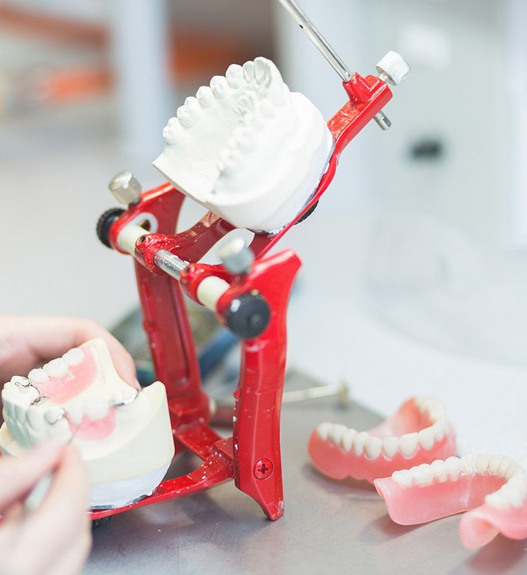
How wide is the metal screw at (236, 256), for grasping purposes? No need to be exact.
approximately 1 centimetre
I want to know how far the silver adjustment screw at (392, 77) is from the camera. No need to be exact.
approximately 52 centimetres
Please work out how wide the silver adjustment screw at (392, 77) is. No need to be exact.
approximately 1 centimetre
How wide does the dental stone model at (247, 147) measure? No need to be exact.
approximately 6 centimetres
